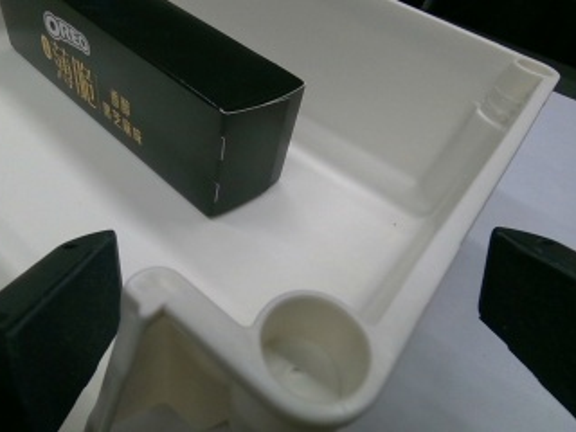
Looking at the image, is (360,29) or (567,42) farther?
(567,42)

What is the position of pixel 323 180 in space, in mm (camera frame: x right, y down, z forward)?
(19, -19, 218)

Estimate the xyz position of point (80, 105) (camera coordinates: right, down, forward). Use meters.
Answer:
(-0.114, -0.061, 0.208)

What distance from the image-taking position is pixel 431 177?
0.217 m

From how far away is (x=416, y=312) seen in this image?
65 mm

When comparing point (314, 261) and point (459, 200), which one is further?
point (314, 261)

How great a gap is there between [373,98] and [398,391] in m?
0.150

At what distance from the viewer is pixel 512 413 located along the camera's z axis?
15.0cm

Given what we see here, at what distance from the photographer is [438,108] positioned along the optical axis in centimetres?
20.3

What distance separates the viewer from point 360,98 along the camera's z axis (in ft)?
0.737

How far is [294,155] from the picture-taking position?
8.95 inches

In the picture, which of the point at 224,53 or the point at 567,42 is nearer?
the point at 224,53

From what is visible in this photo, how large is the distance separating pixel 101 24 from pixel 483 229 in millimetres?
217

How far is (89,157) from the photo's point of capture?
0.609 feet

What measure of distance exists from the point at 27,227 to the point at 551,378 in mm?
173

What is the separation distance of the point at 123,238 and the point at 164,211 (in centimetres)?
2.3

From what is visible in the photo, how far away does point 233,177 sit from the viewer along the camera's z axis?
0.541 ft

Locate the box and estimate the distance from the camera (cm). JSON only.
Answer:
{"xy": [157, 99], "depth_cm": 15.7}
